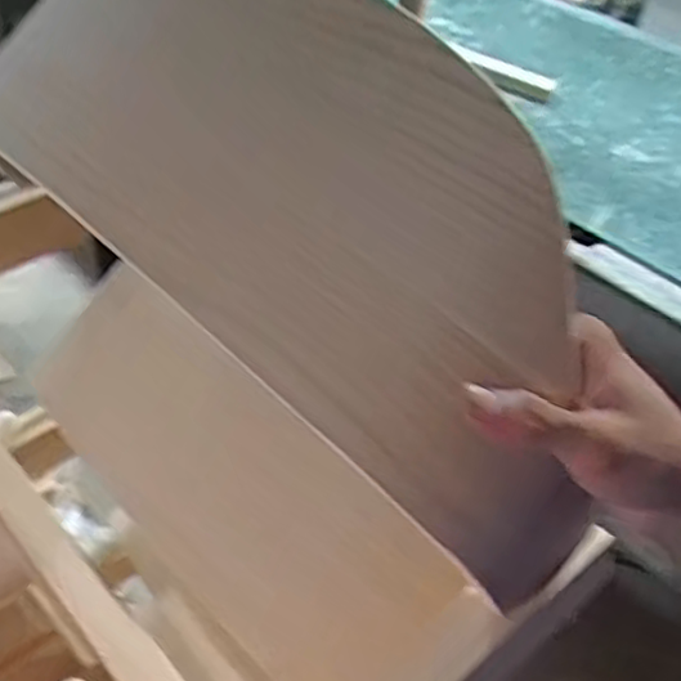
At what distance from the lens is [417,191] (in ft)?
1.07

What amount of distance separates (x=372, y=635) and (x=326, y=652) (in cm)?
2.9

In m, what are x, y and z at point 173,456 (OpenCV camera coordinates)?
(-0.111, 0.077, 0.522)

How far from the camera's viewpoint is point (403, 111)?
1.097ft

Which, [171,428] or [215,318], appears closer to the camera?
[215,318]

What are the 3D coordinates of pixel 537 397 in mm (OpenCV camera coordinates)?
(76, 22, 310)

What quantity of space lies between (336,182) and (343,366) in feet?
0.26

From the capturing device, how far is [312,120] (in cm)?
34.7

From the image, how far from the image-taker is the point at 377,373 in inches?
12.33

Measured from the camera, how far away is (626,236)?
1.33 m

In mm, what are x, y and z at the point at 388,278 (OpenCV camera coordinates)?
(19, -25, 320)

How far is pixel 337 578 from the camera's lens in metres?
0.45

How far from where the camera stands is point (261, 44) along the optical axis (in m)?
0.37

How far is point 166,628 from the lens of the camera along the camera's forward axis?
694 mm

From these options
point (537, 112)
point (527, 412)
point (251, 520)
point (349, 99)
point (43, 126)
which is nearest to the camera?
point (527, 412)

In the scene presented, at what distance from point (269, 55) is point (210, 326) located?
132mm

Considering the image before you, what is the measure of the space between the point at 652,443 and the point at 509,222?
0.10 meters

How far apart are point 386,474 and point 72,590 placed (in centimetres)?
27.7

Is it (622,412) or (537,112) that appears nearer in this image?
(622,412)

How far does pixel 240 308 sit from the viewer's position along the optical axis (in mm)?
330

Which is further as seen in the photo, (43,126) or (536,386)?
(43,126)

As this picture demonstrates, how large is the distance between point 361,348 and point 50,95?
9.17 inches

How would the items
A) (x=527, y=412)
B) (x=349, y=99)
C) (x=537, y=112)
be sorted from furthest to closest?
(x=537, y=112) > (x=349, y=99) > (x=527, y=412)
